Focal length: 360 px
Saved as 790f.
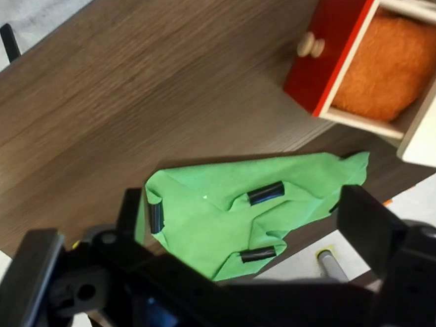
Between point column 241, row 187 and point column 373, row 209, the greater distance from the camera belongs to point column 241, row 187.
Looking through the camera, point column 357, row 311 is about 4 in away.
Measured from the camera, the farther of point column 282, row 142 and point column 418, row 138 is point column 282, row 142.
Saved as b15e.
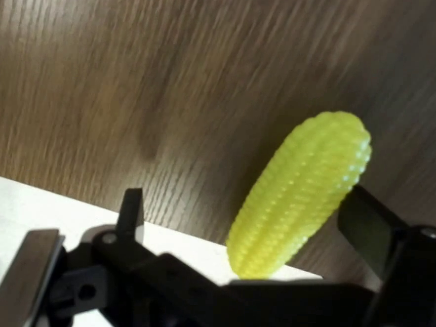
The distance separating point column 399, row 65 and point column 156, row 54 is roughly 4 in.
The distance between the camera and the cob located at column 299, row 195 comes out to 6 in.
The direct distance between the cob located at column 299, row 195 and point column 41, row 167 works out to 5 in.
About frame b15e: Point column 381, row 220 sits 5 in from the camera.
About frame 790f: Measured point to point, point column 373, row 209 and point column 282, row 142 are 13 in apart.
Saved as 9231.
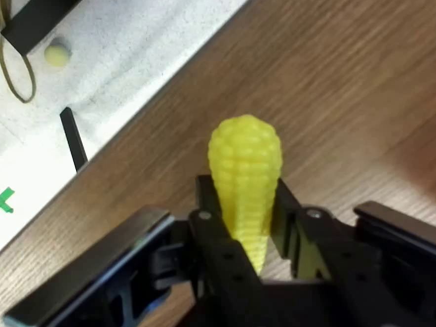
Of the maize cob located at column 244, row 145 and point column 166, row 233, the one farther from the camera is the maize cob located at column 244, row 145.
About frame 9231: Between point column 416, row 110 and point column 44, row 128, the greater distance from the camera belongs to point column 44, row 128.
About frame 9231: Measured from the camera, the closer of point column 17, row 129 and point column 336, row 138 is point column 336, row 138.
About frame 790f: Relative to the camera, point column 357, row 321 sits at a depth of 3 in.
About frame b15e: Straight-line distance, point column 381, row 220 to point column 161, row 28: 4 in.
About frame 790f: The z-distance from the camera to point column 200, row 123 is 17 in.
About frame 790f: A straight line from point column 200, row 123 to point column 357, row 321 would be 14 in long.
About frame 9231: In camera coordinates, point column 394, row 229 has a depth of 5 in.
